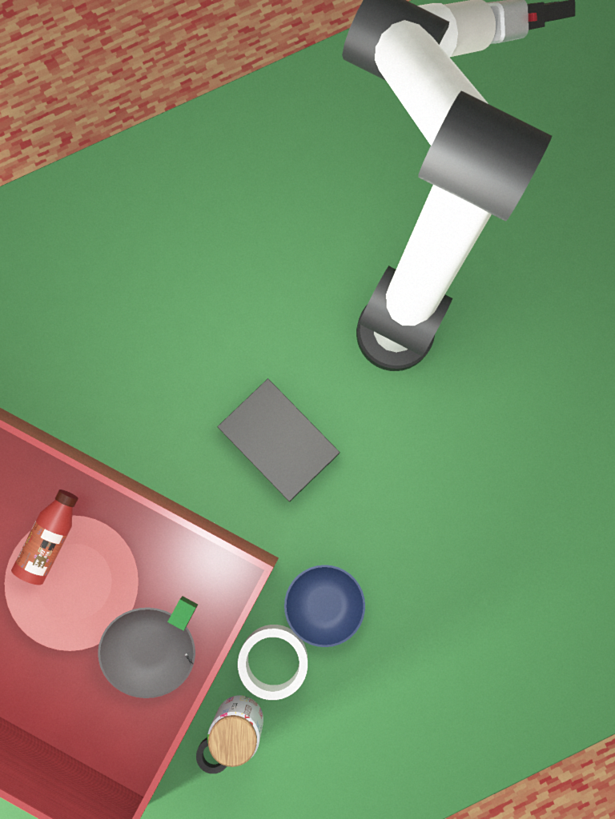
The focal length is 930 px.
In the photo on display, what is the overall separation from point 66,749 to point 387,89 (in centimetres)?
110.6

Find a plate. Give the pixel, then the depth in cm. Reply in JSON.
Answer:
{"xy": [76, 589], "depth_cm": 137.1}

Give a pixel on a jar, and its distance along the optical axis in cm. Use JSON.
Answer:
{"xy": [235, 731], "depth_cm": 122.5}

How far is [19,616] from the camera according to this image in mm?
1354

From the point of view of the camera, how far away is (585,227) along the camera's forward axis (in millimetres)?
1434

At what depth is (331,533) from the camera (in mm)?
1386

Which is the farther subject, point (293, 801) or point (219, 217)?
point (219, 217)

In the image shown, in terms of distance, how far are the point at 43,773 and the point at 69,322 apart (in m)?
0.643

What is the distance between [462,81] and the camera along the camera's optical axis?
3.098ft

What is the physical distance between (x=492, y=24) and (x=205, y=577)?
848 mm

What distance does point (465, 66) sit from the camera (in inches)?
57.54

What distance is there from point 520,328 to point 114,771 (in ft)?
2.913

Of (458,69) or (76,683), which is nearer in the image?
(458,69)

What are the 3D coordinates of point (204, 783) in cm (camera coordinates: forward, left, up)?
(134.9, 14.9, -54.1)

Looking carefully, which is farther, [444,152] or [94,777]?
[94,777]

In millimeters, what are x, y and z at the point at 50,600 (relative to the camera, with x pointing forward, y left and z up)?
(1369, 377, -280)

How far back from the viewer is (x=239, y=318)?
55.91 inches

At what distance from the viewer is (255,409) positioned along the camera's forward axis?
135.5 cm

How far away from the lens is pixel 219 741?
4.016 feet
